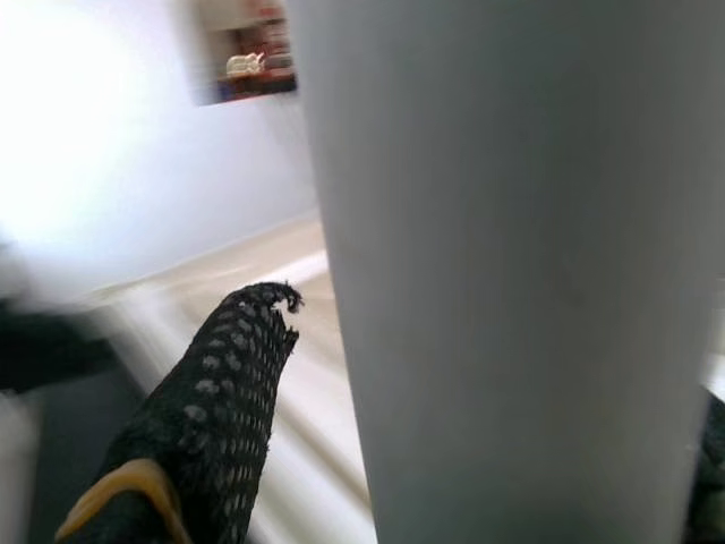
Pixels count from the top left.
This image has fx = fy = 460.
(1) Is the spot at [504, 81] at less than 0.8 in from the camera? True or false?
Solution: false
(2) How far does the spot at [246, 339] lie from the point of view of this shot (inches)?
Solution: 2.9 in
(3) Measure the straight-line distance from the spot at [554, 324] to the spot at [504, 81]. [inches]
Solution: 0.8 in
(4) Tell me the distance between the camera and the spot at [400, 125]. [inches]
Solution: 1.5 in
